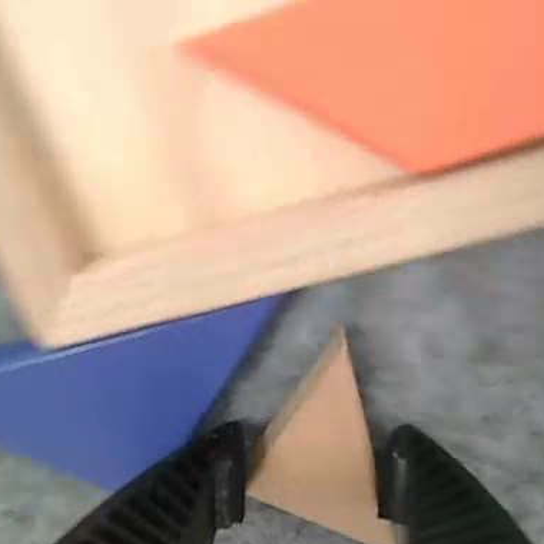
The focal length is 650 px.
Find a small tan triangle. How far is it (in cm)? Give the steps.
Position in the image: (321, 451)
Opposite edges: (252, 475), (369, 444)
Span in the image = √((369 − 252)² + (475 − 444)²) = 121 px
Real span ≈ 2.3 cm
Distance from the camera = focal length × real span / span in the image = 650 × 2.3 / 121 = 12.4 cm
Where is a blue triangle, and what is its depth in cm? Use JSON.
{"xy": [90, 405], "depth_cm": 11.3}
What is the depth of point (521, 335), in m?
0.12
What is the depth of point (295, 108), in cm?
9.3
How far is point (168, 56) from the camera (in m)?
0.10
